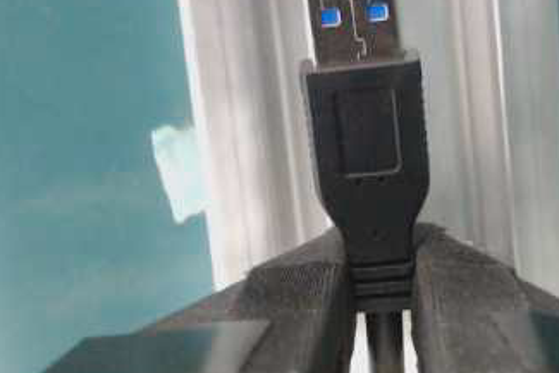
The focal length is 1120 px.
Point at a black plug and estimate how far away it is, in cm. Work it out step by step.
Location: (363, 86)
Edge pixels: (312, 143), (423, 129)
Span in pixels = sqrt((423 - 312)^2 + (143 - 129)^2) = 112 px
Real span ≈ 1.5 cm
Distance = focal length * real span / span in pixels = 1120 * 1.5 / 112 = 15.0 cm
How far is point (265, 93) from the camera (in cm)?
17.7
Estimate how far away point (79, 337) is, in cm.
20.1
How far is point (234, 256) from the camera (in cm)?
17.9
